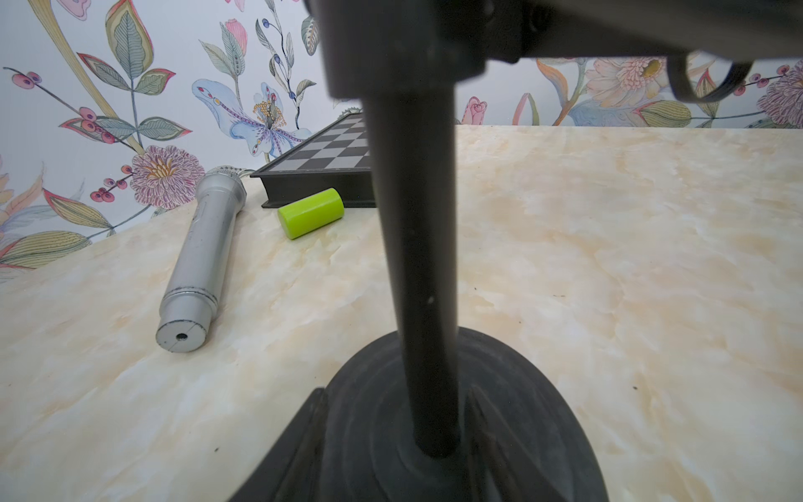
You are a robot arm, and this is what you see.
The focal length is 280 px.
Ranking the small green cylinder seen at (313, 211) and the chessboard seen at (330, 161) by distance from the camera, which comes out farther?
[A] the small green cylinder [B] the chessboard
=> B
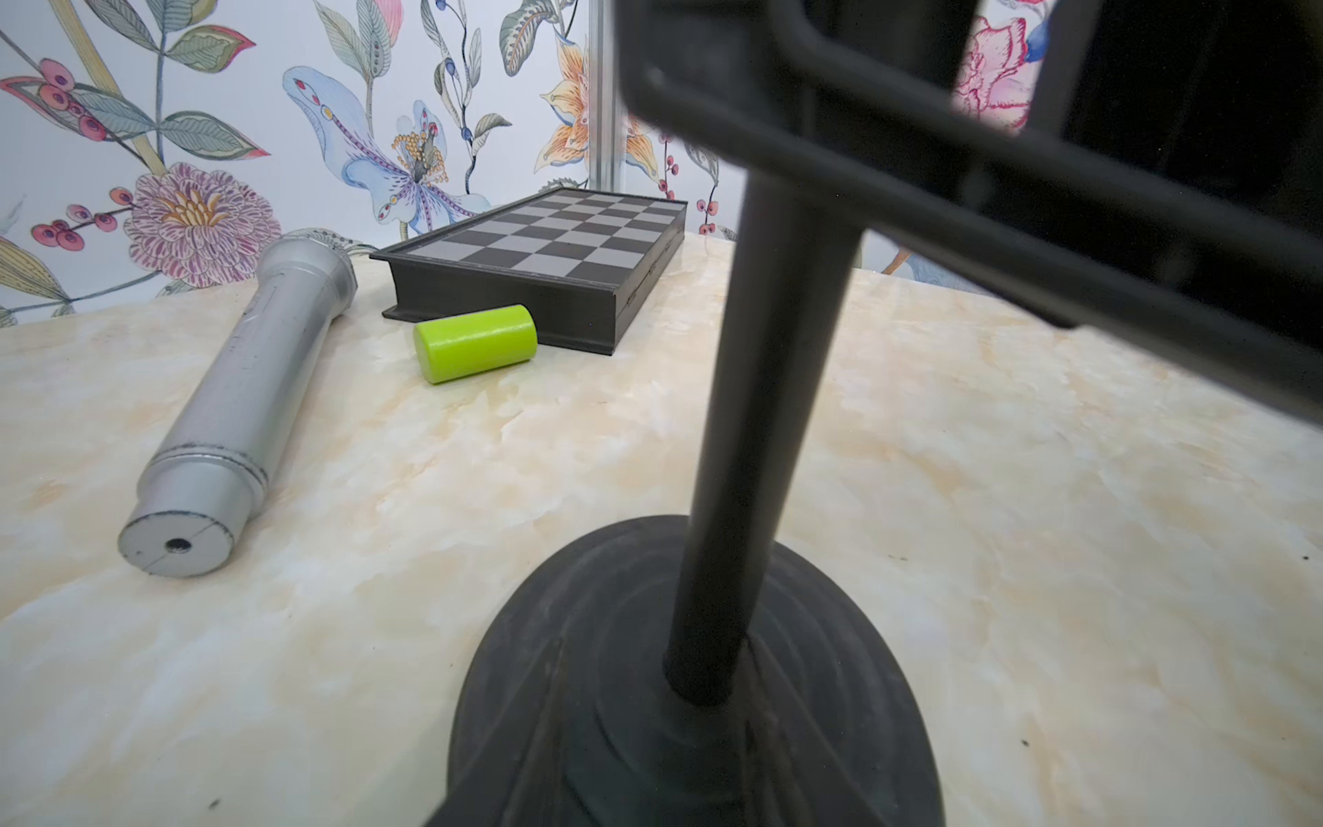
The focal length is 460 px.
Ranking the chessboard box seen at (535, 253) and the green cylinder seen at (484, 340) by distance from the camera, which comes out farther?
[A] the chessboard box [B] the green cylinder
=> A
